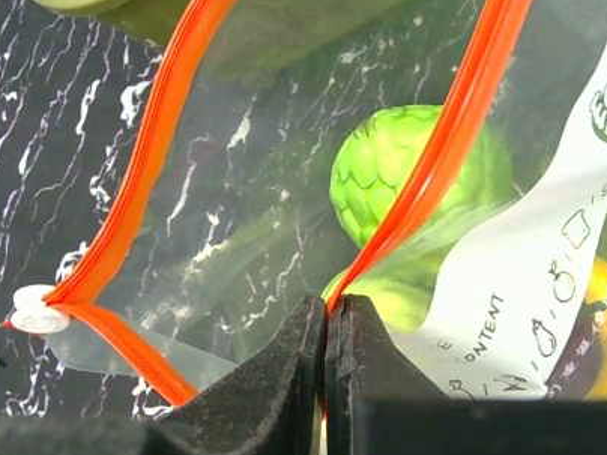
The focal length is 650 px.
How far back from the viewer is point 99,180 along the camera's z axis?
570 millimetres

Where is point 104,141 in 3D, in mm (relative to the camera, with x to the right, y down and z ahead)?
(-170, -73, 578)

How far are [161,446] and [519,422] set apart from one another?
2.3 centimetres

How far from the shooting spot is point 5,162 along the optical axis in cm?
63.8

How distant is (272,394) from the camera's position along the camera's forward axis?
0.090 metres

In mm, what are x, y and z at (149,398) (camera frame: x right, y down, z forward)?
(-112, 126, 491)

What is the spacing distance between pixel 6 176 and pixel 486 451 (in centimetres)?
66.8

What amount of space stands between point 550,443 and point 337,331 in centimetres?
9.3

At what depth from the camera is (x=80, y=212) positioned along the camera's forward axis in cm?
57.2

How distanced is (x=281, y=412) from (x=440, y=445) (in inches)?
2.04

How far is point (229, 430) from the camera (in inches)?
3.02

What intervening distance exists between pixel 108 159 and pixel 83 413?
0.681 ft

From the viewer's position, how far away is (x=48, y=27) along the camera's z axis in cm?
65.3

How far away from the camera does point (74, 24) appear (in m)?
0.635

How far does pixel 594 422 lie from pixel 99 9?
371 millimetres

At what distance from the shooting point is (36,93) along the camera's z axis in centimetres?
64.0

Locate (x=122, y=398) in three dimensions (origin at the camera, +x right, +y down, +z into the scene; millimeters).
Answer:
(-135, 129, 503)

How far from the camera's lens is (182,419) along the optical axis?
0.270 ft
